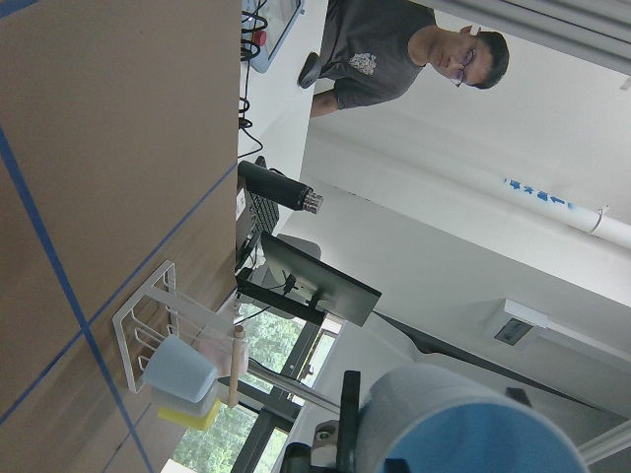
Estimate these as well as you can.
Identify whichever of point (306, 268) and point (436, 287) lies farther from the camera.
point (436, 287)
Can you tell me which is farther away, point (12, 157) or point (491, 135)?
point (491, 135)
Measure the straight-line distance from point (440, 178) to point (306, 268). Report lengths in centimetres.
172.0
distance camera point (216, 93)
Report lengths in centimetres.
67.3
